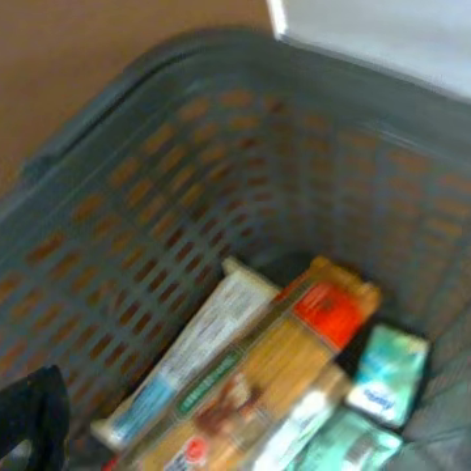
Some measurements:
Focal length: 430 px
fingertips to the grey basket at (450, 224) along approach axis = 0.186 m.
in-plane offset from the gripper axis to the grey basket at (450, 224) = Right by 0.114 m, then down by 0.045 m.
